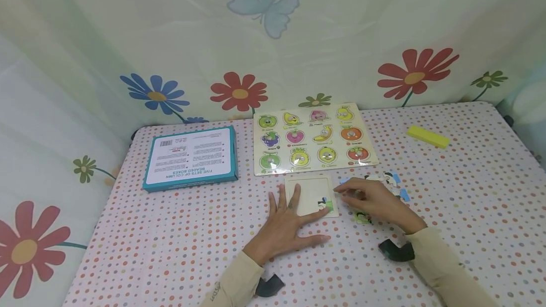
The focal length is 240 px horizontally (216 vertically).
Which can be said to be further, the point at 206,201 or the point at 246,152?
the point at 246,152

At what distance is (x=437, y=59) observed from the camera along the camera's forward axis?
499mm

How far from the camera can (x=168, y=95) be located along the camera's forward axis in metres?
0.592

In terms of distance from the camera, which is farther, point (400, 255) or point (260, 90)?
point (260, 90)

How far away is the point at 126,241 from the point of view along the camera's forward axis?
1.767 feet

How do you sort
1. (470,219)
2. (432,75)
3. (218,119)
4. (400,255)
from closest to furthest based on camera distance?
1. (400,255)
2. (470,219)
3. (432,75)
4. (218,119)

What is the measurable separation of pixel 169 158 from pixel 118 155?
0.603 feet

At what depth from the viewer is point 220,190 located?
57.8 centimetres

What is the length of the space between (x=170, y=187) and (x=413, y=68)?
0.640 metres

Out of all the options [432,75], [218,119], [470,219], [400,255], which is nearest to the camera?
[400,255]

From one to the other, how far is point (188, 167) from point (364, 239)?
431 millimetres

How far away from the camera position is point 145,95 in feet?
1.959

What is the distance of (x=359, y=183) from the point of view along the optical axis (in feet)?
1.502

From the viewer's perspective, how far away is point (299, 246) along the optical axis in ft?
1.497

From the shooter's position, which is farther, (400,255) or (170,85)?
(170,85)

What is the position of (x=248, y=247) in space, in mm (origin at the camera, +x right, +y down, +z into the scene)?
(-44, 190, 439)

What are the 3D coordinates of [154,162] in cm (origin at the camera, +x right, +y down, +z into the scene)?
(-30.5, 2.4, 61.0)

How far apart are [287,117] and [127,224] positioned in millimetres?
496

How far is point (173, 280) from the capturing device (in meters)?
0.481

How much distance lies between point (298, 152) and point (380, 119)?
0.249m

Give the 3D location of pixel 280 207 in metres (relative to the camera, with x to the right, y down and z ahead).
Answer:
(0.016, 0.128, 0.514)

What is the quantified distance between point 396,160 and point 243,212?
382 millimetres

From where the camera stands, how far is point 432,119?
61.5cm
